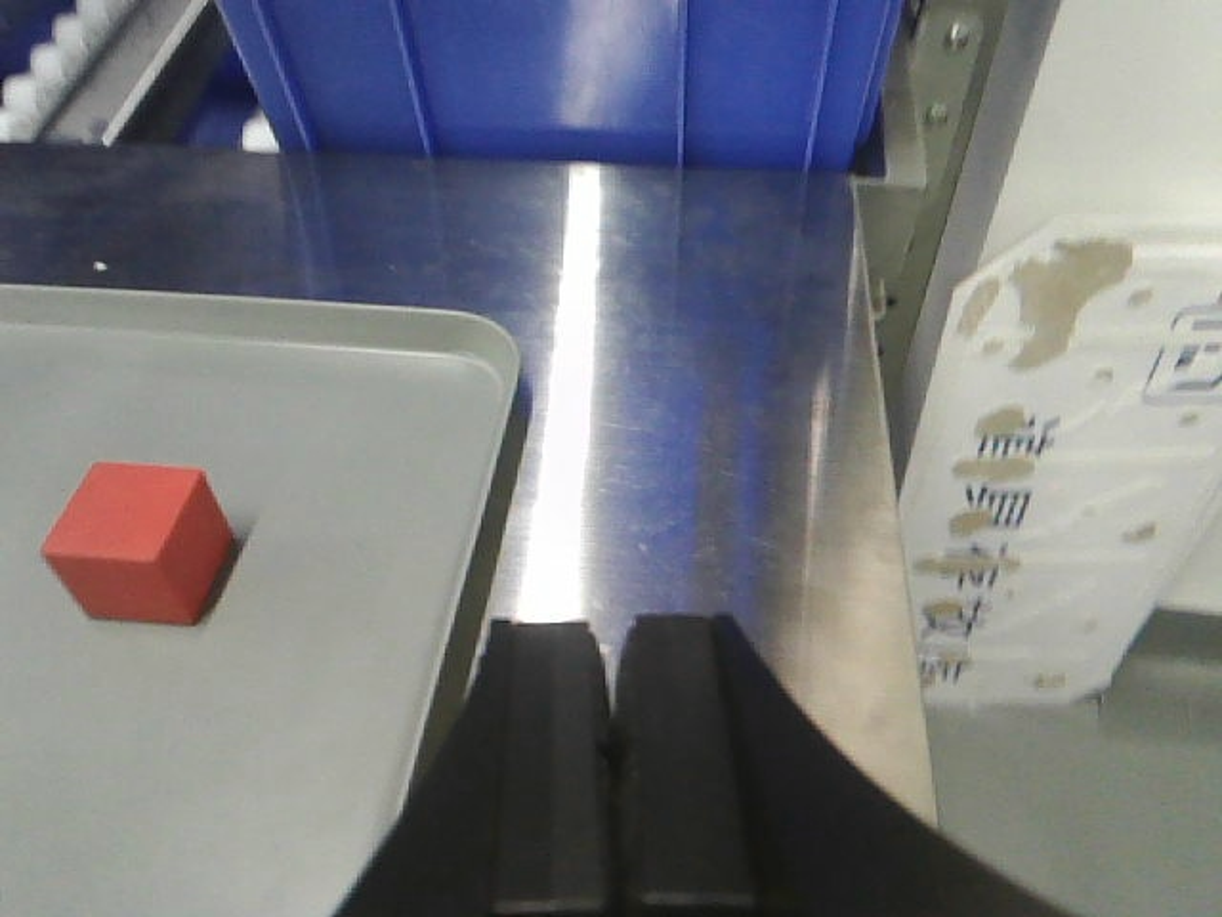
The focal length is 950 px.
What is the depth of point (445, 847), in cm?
7.5
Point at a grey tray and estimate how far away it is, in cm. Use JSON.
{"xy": [214, 768], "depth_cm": 26.0}
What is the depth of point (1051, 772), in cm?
109.3
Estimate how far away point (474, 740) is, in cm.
9.0
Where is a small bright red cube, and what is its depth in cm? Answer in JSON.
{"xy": [138, 545], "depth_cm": 26.7}
